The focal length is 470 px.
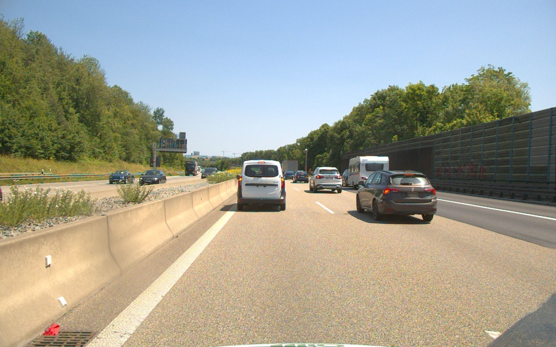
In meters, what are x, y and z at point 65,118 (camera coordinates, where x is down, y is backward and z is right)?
(-7.20, -67.55, -31.34)

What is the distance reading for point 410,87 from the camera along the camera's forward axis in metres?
68.1

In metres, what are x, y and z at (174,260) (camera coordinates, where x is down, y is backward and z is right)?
(1.38, -7.51, -1.73)

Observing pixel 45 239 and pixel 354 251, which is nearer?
pixel 45 239

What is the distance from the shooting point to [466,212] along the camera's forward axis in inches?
650

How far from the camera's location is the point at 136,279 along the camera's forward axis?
618 cm

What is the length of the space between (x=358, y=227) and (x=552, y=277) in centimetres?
559

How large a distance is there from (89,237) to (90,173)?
191 feet

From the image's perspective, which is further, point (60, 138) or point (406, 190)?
point (60, 138)

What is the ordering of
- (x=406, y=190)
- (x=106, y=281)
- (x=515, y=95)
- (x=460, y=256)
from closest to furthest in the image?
(x=106, y=281), (x=460, y=256), (x=406, y=190), (x=515, y=95)

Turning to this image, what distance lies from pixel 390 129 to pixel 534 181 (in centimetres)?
4122

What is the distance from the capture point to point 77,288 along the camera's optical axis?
199 inches

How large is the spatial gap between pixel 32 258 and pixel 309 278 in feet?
11.2

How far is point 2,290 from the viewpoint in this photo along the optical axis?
12.5 ft

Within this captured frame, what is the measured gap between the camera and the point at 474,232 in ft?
37.0

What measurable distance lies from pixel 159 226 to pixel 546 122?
80.9 ft

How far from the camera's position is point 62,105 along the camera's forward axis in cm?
7570

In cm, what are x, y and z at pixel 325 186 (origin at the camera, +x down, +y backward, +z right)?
(102, -3096, 281)

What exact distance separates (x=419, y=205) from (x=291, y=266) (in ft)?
22.5

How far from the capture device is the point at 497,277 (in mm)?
6589

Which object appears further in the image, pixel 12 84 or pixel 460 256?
pixel 12 84

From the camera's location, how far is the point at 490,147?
108 feet

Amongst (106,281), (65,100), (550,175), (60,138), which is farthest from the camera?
(65,100)
